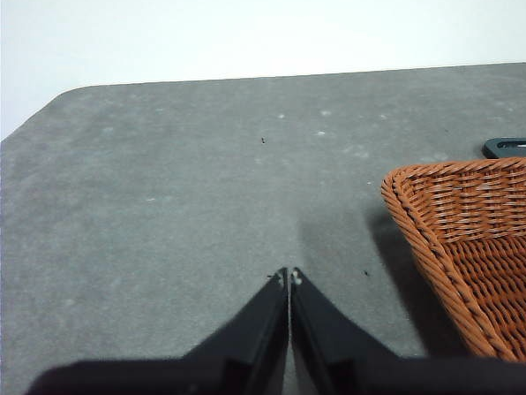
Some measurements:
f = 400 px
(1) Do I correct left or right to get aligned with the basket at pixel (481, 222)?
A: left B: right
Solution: B: right
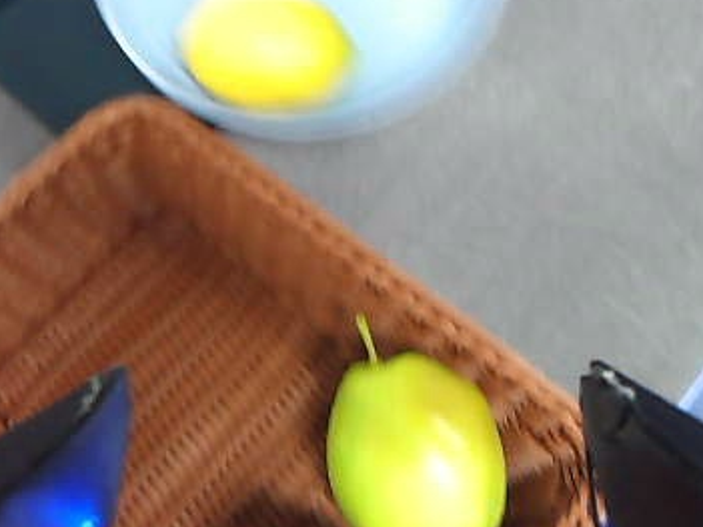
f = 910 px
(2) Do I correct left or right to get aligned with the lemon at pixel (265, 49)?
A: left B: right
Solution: A: left
